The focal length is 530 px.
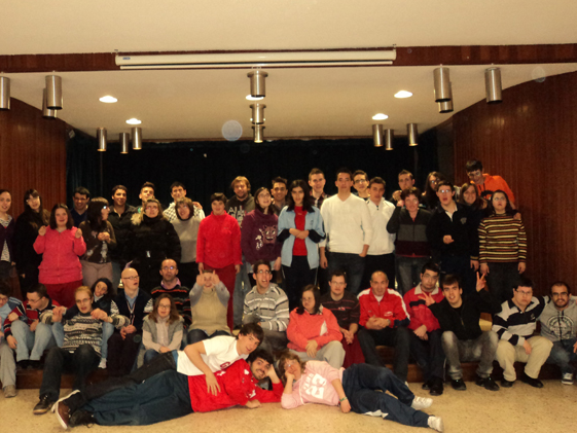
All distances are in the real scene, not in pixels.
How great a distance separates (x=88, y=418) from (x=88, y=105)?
393cm

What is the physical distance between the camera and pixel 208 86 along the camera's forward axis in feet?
17.7

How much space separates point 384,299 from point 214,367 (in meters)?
1.61

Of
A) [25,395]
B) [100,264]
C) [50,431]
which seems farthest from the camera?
[100,264]

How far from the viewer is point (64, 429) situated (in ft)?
10.7

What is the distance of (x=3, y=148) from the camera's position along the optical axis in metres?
5.53

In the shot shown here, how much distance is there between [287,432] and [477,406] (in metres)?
1.41

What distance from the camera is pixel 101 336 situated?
4.14m

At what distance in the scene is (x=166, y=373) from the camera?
11.6 ft

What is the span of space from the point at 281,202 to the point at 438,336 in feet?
6.76

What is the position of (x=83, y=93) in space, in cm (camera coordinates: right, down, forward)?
(-215, -130, 546)

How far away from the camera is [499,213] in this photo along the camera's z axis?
4.84 meters

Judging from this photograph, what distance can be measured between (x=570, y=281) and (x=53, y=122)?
6203mm

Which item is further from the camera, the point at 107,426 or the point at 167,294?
the point at 167,294

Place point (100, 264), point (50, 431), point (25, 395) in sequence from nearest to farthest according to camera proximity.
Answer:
1. point (50, 431)
2. point (25, 395)
3. point (100, 264)

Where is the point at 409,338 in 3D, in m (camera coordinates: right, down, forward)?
(0.96, 0.97, 4.22)

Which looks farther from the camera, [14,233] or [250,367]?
[14,233]

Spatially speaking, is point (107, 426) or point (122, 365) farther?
point (122, 365)

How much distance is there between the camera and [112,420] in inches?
132

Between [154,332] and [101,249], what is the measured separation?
47.8 inches

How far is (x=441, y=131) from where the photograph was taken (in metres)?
7.89

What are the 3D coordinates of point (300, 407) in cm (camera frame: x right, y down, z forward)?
(9, 134, 369)

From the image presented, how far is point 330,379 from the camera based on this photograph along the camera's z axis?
12.2ft
